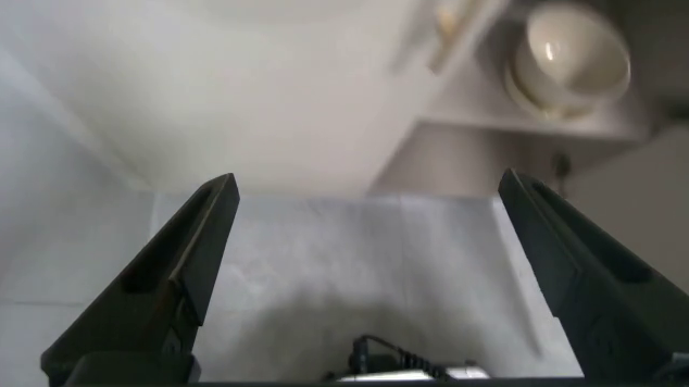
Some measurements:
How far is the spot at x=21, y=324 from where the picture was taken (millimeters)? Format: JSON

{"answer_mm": 378}

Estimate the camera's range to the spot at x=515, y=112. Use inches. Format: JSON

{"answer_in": 18.8}

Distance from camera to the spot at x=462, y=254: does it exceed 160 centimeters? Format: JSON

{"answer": false}

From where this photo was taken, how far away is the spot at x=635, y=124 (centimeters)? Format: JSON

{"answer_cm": 50.7}

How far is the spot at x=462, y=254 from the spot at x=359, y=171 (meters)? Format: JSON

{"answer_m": 0.413}

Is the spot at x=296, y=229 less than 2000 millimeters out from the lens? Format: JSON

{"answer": true}

